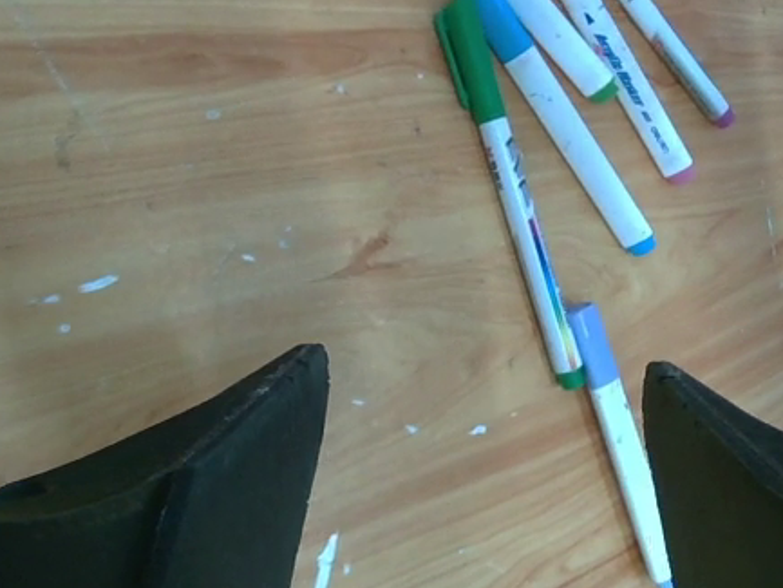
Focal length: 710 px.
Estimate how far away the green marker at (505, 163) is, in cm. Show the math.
Actual size ~ 14.0 cm
Endpoints: (452, 4), (580, 388)
Size in the image = sqrt((580 - 452)**2 + (388 - 4)**2) = 405 px
Distance from the camera = focal length * actual size / size in the image = 710 * 14.0 / 405 = 24.5 cm
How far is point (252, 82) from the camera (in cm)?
20.0
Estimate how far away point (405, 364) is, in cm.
22.6
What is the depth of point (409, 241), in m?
0.228
